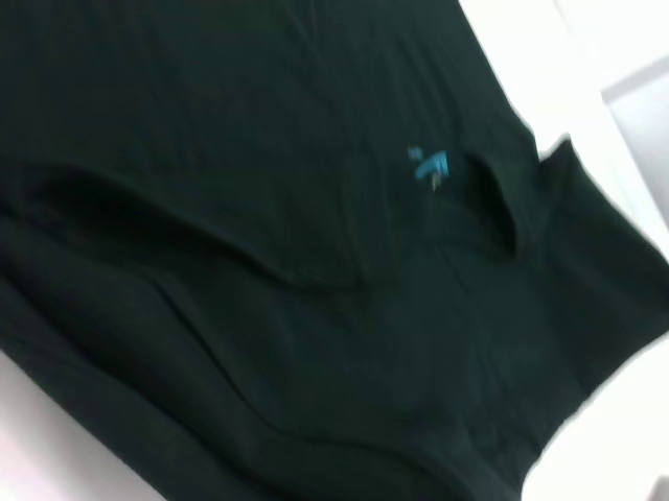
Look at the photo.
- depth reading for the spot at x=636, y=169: 840 millimetres
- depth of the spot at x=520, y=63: 655 millimetres
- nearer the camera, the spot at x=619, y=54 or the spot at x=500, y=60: the spot at x=500, y=60
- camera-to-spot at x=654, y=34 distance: 820 millimetres
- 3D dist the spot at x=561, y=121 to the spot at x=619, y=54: 253 millimetres
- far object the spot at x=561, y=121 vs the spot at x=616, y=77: the spot at x=616, y=77
